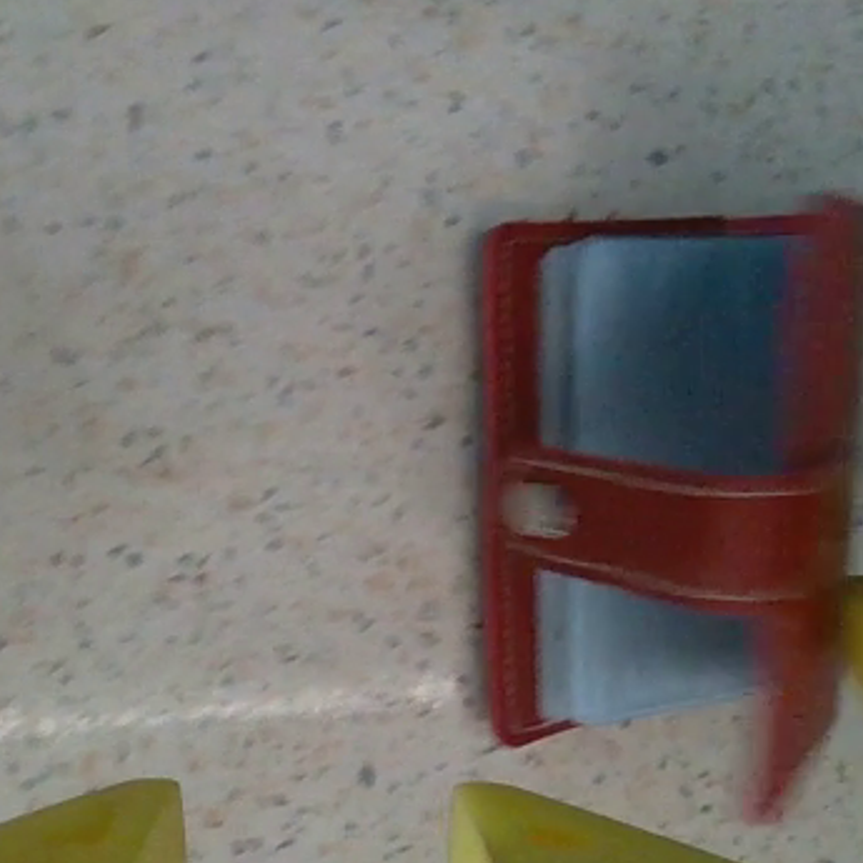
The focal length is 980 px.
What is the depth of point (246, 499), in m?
0.179
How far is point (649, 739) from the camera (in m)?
0.220
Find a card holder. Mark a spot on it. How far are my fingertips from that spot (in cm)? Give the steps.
Where the fingertips would meet: at (315, 831), depth ≈ 9.3 cm
Card holder: at (666, 361), depth ≈ 18.8 cm
Forward = object depth − fingertip depth = 18.8 − 9.3 = 9.5 cm
Right of the fingertips ≈ 6.9 cm
Down from the fingertips ≈ -5.6 cm
Straight-line distance = √(forward² + right² + down²) = √(9.5² + 6.9² + (-5.6)²) = 13.0 cm
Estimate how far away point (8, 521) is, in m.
0.167
